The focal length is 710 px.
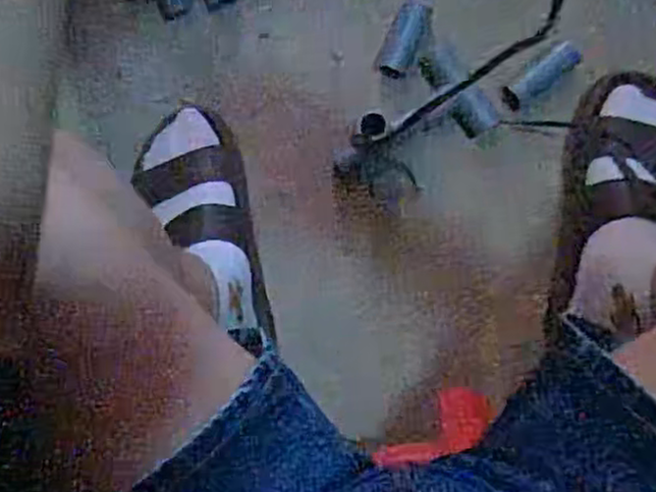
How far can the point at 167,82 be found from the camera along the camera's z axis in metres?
0.679

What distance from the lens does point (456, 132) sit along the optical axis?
26.68 inches

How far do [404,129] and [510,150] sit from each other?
9.7 cm

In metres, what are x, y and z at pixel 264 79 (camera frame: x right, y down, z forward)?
(-0.062, -0.163, 0.685)

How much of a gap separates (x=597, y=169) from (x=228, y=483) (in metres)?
0.438

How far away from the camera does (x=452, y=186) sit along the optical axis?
686 mm

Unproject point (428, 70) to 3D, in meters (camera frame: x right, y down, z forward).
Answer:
(0.092, -0.165, 0.678)

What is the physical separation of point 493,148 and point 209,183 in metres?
0.261

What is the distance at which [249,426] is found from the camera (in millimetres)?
371

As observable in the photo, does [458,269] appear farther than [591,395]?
Yes

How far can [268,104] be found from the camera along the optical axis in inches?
26.95

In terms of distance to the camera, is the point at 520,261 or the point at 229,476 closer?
the point at 229,476

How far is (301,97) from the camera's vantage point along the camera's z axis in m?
0.692

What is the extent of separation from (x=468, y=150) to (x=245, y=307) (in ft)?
0.833

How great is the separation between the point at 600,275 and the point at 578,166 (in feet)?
0.371

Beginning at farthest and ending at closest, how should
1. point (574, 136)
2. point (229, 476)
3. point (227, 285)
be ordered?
point (574, 136)
point (227, 285)
point (229, 476)

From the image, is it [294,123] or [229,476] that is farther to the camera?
[294,123]

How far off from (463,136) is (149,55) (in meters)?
0.307

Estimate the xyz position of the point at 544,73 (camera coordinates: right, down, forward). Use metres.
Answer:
(0.190, -0.154, 0.658)

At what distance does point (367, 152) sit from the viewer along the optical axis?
69.3 centimetres

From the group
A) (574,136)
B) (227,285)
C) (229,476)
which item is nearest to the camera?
(229,476)

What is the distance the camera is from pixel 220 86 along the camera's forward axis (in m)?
0.692

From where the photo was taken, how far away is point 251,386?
1.291 feet
